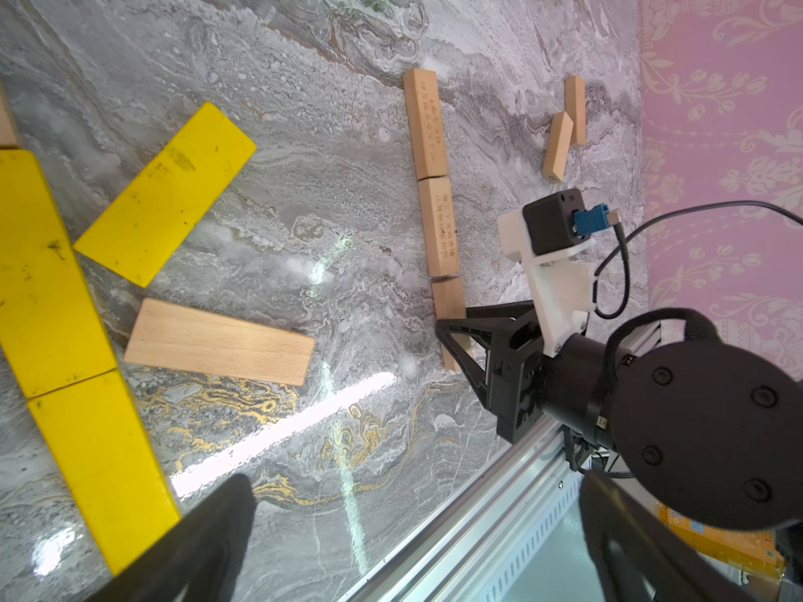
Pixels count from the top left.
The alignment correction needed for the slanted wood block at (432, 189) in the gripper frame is 1.3 centimeters right and 3.7 centimeters up.
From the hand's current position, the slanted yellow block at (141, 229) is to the left.
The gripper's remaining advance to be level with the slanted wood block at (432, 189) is 21.7 centimeters.
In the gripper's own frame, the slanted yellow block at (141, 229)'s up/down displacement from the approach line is 4.3 centimeters up.
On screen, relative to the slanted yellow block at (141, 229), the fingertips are lower.
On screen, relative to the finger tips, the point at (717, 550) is lower.
